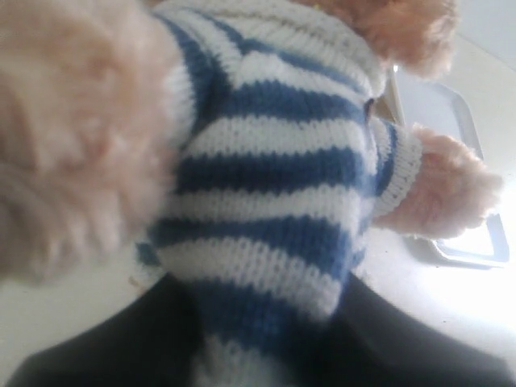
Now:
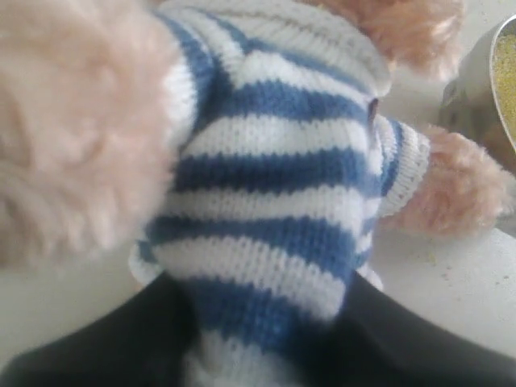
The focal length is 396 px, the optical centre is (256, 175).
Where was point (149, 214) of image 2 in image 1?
moved
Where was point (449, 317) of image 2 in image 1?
hidden
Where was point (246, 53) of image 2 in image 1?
moved
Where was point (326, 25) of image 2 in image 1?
moved
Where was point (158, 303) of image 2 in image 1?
on the gripper
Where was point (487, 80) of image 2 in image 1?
hidden
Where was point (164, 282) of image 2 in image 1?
on the gripper
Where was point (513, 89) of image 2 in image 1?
hidden
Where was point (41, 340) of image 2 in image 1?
out of view
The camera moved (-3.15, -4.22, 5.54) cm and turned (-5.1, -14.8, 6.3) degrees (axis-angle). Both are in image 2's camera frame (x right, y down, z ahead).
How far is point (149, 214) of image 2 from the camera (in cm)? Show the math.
Same point in image 1: it moved, so can't triangulate
Depth ≈ 9.1 cm
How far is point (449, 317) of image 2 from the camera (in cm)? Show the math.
Same point in image 1: hidden, so can't triangulate
Depth ≈ 22.2 cm
